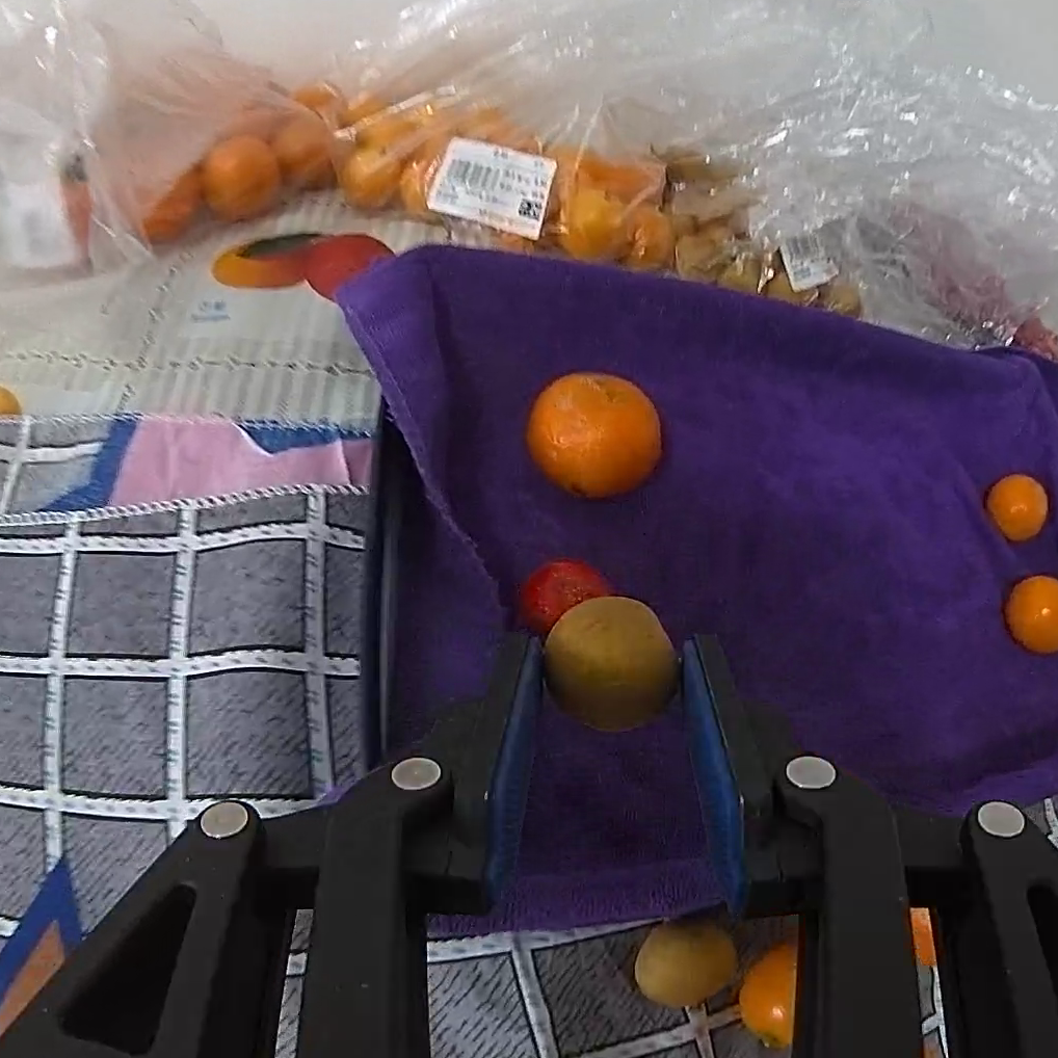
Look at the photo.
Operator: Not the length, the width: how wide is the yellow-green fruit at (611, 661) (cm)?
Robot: 2.5 cm
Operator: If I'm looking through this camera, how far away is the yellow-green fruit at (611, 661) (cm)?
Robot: 11.5 cm
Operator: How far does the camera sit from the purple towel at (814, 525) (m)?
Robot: 0.230 m
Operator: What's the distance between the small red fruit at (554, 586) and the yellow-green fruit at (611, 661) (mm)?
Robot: 52 mm
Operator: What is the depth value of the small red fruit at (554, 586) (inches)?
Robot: 6.5 in
